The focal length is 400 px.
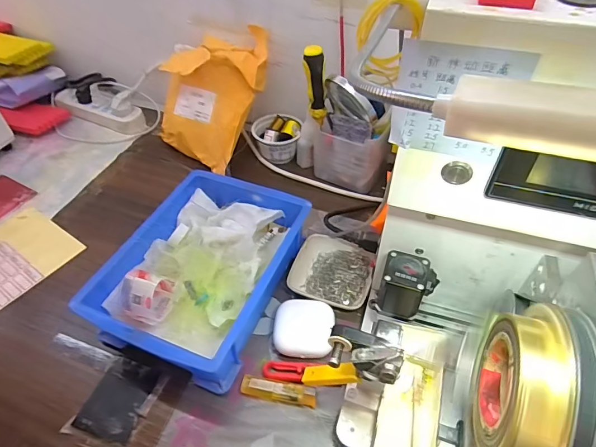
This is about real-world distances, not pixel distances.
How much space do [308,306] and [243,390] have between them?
113 mm

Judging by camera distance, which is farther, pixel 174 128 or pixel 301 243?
pixel 174 128

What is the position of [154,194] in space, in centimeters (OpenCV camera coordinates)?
(-23.4, -4.7, 65.7)

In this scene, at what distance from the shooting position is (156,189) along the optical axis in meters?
0.661

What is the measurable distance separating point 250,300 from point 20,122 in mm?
628

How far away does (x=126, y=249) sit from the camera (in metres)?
0.462

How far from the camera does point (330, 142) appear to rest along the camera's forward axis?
59.0 cm

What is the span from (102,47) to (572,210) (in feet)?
2.817

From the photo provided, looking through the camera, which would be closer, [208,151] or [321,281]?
[321,281]

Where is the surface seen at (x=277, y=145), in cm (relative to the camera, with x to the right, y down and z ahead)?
(-3.3, -12.5, 65.1)

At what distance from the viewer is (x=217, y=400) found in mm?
419

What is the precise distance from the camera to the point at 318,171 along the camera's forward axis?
654mm

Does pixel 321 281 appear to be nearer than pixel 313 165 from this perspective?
Yes

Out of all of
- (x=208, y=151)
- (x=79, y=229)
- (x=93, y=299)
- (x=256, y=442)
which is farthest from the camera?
(x=208, y=151)

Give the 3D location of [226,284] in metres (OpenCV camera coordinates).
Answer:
(-0.084, 0.071, 0.474)

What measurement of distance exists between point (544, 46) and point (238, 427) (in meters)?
0.401

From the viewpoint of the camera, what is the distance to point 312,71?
532 mm

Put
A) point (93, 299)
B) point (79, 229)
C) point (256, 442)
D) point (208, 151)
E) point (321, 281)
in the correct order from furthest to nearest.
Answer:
point (208, 151) > point (79, 229) > point (321, 281) > point (93, 299) > point (256, 442)

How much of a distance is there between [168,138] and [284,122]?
0.659 ft

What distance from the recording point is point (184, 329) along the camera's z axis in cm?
44.7

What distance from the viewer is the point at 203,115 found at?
2.118ft

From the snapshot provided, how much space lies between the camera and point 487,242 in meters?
0.377

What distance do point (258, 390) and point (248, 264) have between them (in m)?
0.140
